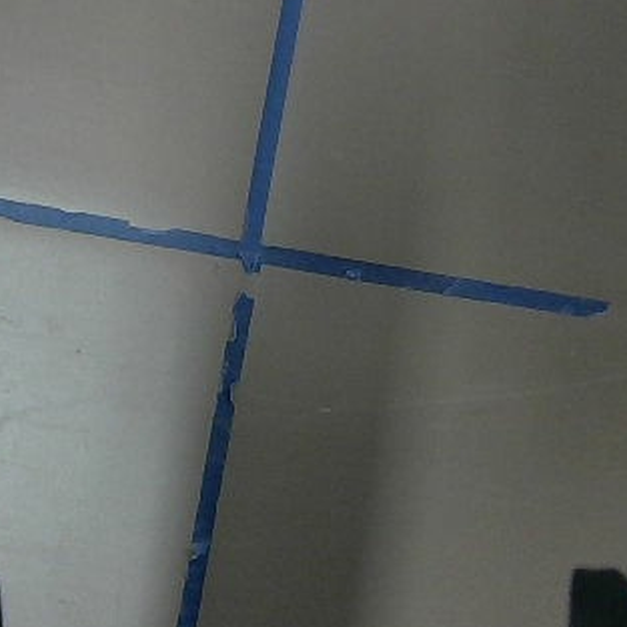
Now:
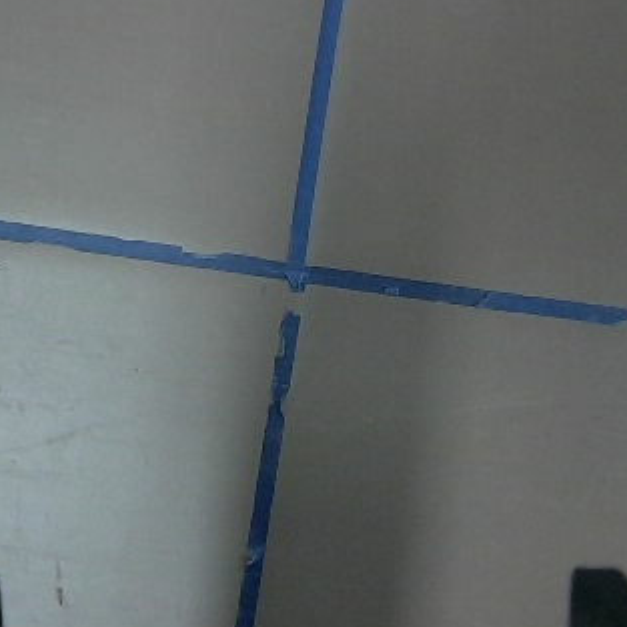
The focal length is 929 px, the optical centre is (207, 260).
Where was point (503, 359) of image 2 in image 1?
[470, 350]
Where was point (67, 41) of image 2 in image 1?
out of view
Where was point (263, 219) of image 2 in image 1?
[218, 193]
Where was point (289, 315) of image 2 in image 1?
[242, 298]
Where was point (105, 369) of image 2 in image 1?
[44, 350]
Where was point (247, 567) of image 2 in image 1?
[191, 562]
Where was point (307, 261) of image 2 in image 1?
[263, 240]
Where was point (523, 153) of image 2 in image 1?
[501, 130]
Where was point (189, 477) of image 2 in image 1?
[132, 466]
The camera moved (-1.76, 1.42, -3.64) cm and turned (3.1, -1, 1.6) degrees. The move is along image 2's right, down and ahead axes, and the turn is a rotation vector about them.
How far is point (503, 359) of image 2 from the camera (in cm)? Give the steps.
Match in image 1: (470, 350)
Lens distortion: small
With the camera's turn undone = (470, 350) rotated by (-3.1, 1, -1.6) degrees = (493, 394)
Parallax in y = 394 - 359 = 35 px
Pixels from centre = 394 - 260 = 134 px
Depth = (focal length × move down - pixels from centre × move ahead) / parallax = (929 × 1.42 - 134 × (-3.64)) / 35 = (1319.18 - (-487.76)) / 35 = 1806.94 / 35 = 51.6 cm
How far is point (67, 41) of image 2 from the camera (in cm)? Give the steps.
Match in image 1: out of view, so can't triangulate
Depth by eye ≈ 49.7 cm
